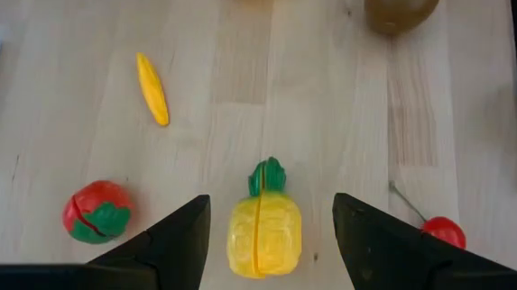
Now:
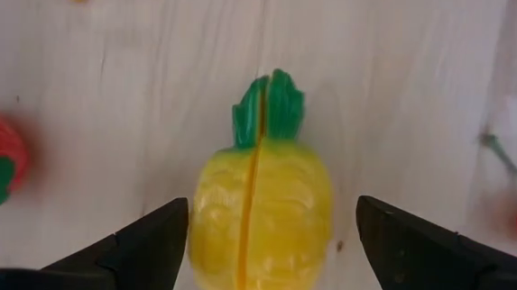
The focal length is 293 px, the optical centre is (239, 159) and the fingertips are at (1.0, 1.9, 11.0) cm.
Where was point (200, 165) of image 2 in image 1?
[231, 206]
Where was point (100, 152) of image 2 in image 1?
[173, 205]
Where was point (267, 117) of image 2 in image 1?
[265, 180]
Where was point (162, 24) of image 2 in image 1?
[207, 137]
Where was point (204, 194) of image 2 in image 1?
[235, 219]
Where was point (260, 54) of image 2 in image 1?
[261, 151]
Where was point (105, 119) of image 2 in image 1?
[176, 187]
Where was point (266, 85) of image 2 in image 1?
[265, 165]
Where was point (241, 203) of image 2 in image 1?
[254, 221]
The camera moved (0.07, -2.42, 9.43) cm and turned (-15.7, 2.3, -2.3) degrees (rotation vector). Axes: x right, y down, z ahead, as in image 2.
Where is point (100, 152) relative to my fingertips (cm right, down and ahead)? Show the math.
Match in image 1: (173, 205)
Lens distortion: small
Without the rotation = (173, 205) rotated by (15.7, -2.3, 2.3) degrees = (161, 121)
Shift in x = 161 - 100 = 61 px
Pixels from centre = 161 - 239 = -78 px
Depth = (focal length * move right - pixels from centre * move ahead) / shift = (293 * 0.07 - (-78) * 9.43) / 61 = (20.51 - (-735.54)) / 61 = 756.05 / 61 = 12.4 cm
Right of the camera = (x - centre x) * depth / focal length = (100 - 239) * 12.4 / 293 = -5.9 cm
Down from the camera = (y - centre y) * depth / focal length = (152 - 159) * 12.4 / 293 = -0.3 cm
Offset = (right, down, depth) - fingertips = (-5.9, -0.3, 12.4) - (1.0, 1.9, 11.0) = (-6.9, -2.2, 1.4) cm
Would the fingertips close on that exact spot? no
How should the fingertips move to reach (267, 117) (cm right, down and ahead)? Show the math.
Match in image 1: (265, 180)
Lens distortion: small
Without the rotation = (265, 180) rotated by (15.7, -2.3, 2.3) degrees = (254, 100)
Shift in y = 100 - 117 = -17 px
Pixels from centre = 100 - 159 = -59 px
Depth = (focal length * move down - pixels from centre * move ahead) / shift = (293 * (-2.42) - (-59) * 9.43) / (-17) = (-709.06 - (-556.37)) / (-17) = -152.69 / (-17) = 9.0 cm
Right of the camera = (x - centre x) * depth / focal length = (267 - 239) * 9.0 / 293 = 0.9 cm
Down from the camera = (y - centre y) * depth / focal length = (117 - 159) * 9.0 / 293 = -1.3 cm
Offset = (right, down, depth) - fingertips = (0.9, -1.3, 9.0) - (1.0, 1.9, 11.0) = (-0.1, -3.2, -2.0) cm
Would the fingertips close on that exact spot? no
